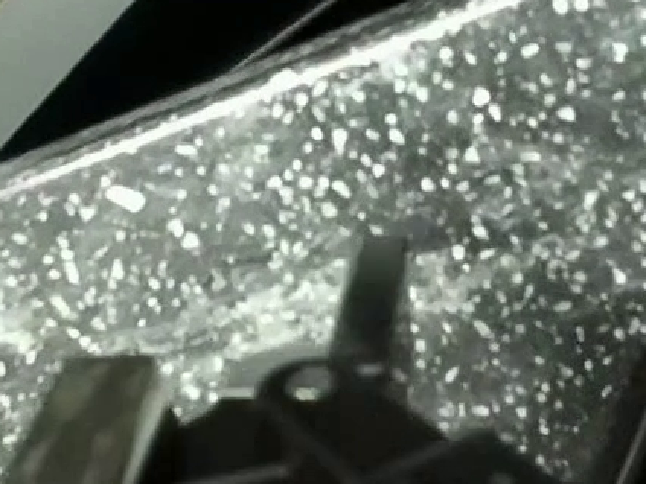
> Estimate how far from the lens pixel (401,411) is. Reply in plain English.
The camera sees pixel (401,411) at a depth of 114 millimetres.
> What's the range from the camera to pixel (101,222)? Reply in plain English.
The range from the camera to pixel (101,222) is 194 millimetres.
> What's the depth to pixel (386,302)? Reply in plain English.
The depth of pixel (386,302) is 139 millimetres.
> does pixel (616,5) sit further than 400 millimetres away from the lens
no
